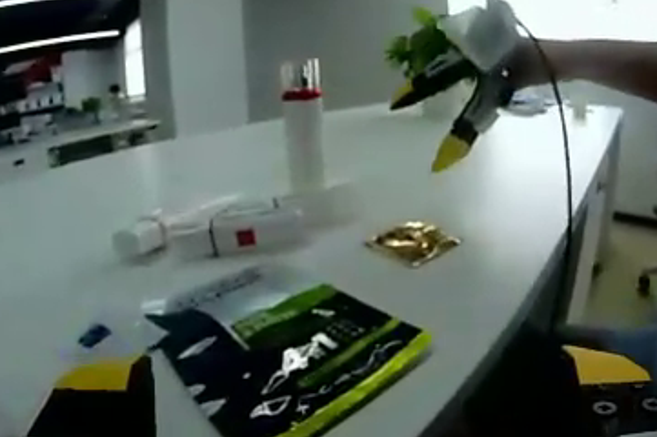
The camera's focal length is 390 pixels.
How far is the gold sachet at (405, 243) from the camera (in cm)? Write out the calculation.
Physical size ≈ 7.7 cm
Opposite edges: (366, 243), (457, 243)
Apparent size = 457 − 366 = 91 px
Distance from the camera = focal length × physical size ÷ apparent size = 390 × 7.7 ÷ 91 = 33.0 cm
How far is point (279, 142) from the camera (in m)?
0.895
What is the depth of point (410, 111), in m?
1.430
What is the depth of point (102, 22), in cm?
435.0
